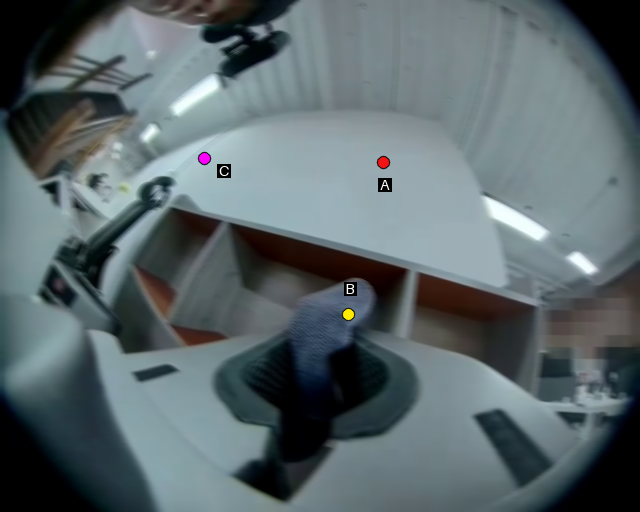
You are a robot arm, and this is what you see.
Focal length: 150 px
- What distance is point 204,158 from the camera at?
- 84.7 cm or so.
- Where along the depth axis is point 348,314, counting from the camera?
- About 6.5 cm.
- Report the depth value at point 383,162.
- It's roughly 50.1 cm from the lens.
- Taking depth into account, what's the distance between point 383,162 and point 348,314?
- The distance is about 61.2 cm.
